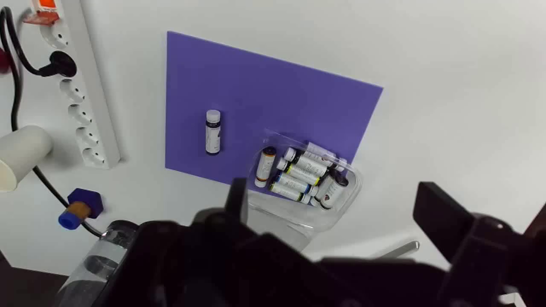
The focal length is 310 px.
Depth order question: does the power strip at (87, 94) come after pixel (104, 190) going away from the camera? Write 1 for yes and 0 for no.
0
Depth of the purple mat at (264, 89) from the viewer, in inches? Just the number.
19.2
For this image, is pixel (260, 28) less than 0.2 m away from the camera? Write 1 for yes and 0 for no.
0
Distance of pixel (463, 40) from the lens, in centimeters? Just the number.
41.4
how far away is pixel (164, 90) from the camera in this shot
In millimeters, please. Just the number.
511
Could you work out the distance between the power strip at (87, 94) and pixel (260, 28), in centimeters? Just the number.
29.1
